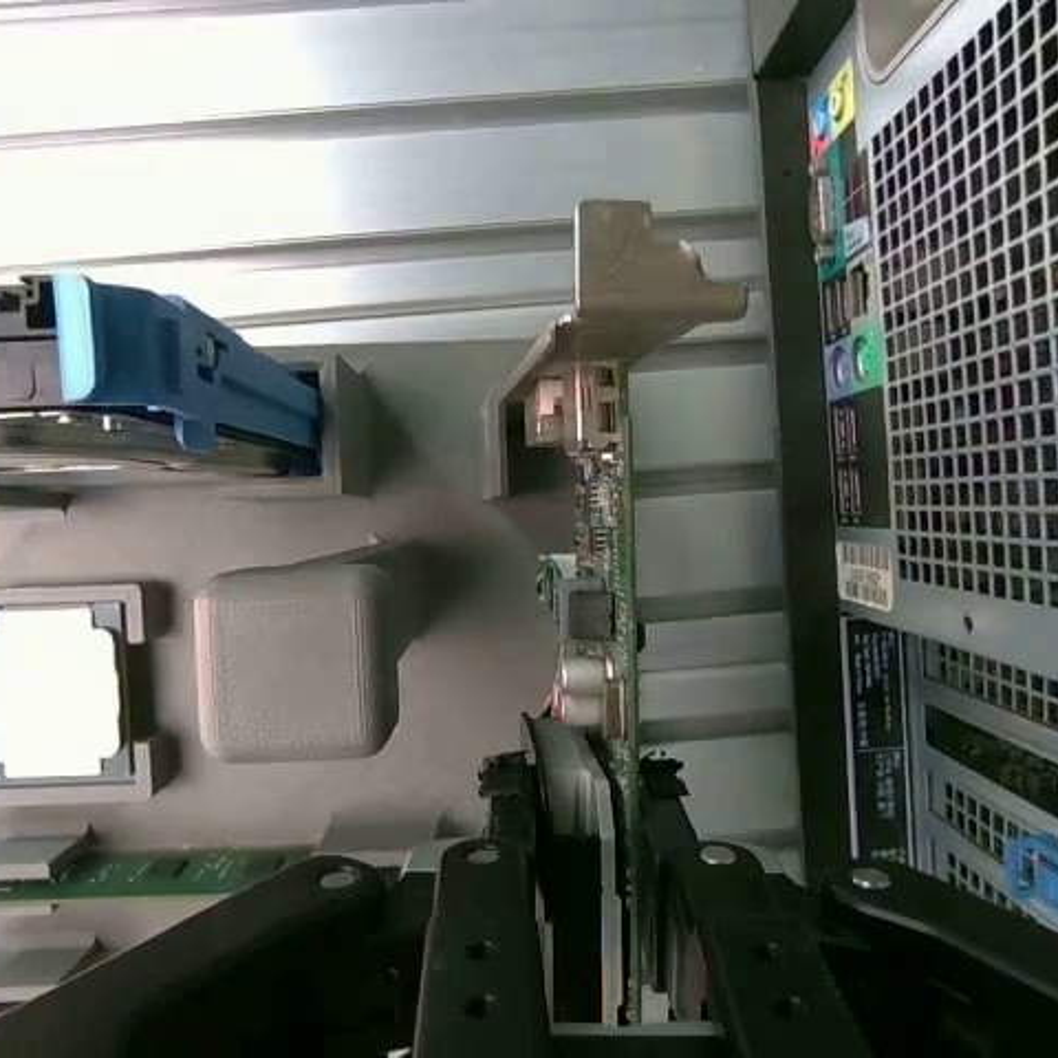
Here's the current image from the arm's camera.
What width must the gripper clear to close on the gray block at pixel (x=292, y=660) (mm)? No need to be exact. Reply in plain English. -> The physical width of the gray block at pixel (x=292, y=660) comes out to 30mm.
